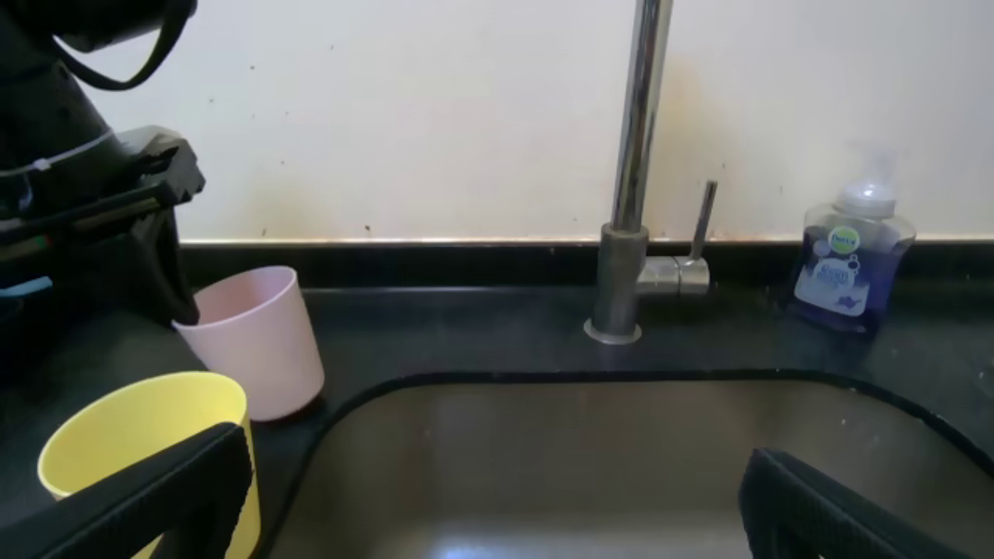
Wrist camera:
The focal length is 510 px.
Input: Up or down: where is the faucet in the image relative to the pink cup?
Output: Up.
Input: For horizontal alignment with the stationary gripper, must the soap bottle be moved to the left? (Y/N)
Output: Y.
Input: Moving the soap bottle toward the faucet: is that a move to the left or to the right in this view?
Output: Left.
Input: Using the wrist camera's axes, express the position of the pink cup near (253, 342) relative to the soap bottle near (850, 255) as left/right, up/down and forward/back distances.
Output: Left: 0.438 metres, then down: 0.058 metres, then back: 0.135 metres.
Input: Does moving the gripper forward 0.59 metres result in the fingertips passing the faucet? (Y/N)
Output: Y.
